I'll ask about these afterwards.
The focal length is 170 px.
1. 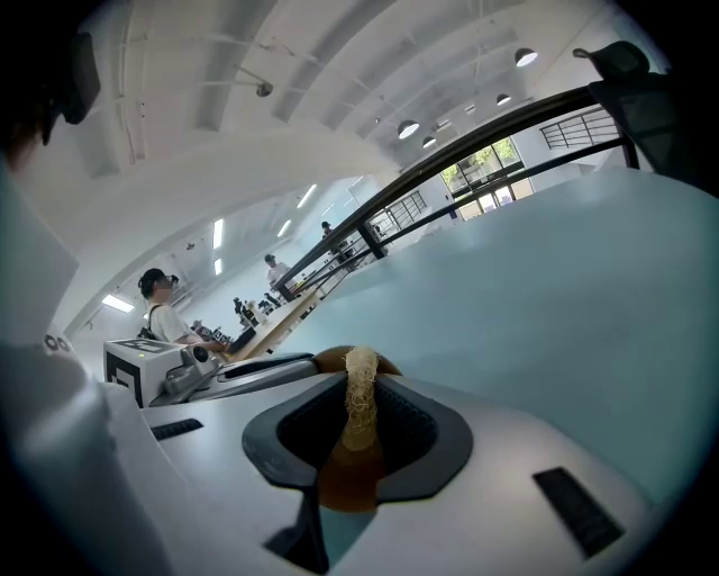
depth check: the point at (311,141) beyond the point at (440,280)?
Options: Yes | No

Yes

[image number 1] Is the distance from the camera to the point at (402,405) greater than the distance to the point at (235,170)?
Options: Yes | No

No

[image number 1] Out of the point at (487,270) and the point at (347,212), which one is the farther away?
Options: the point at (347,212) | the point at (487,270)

the point at (347,212)

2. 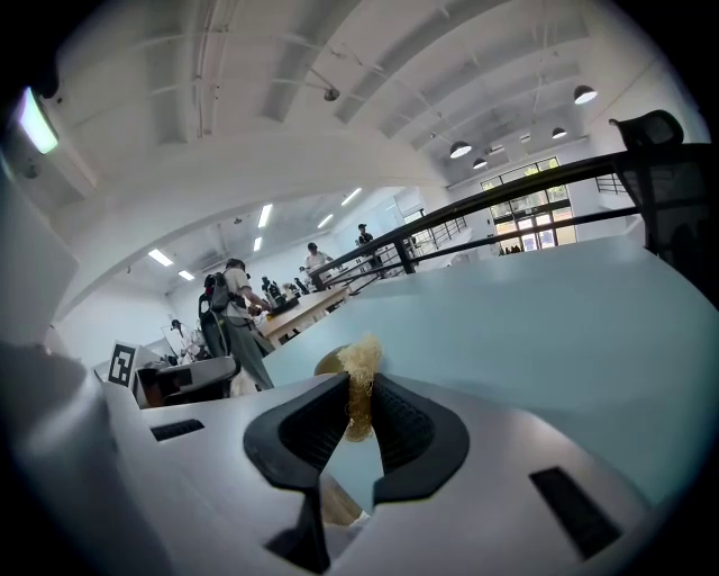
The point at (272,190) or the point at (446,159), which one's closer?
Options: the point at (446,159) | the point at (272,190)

the point at (272,190)

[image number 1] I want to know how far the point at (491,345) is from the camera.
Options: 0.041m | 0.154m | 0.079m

0.154m

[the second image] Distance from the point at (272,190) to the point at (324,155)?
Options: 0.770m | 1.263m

1.263m

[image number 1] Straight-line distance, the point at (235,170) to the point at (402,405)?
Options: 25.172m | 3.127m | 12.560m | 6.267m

3.127m

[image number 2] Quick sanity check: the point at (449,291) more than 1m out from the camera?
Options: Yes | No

No

